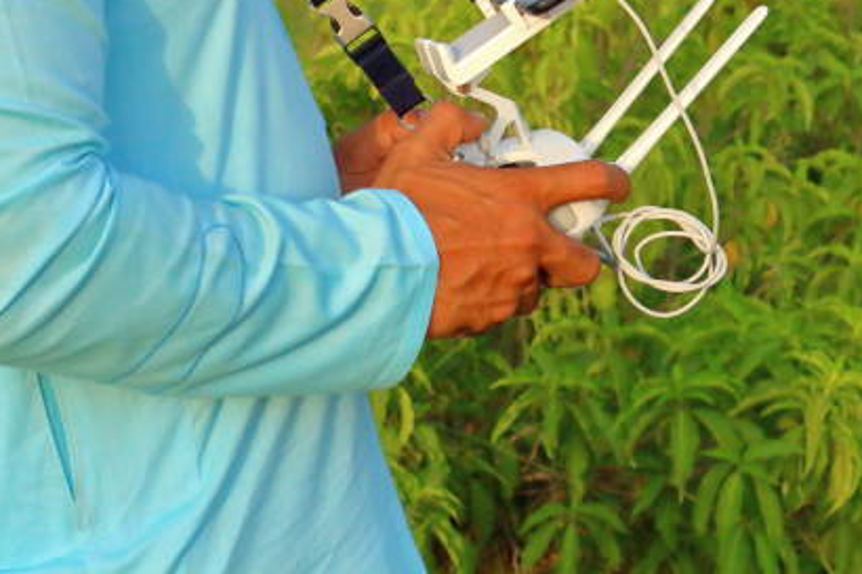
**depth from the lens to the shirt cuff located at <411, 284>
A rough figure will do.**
5 ft.

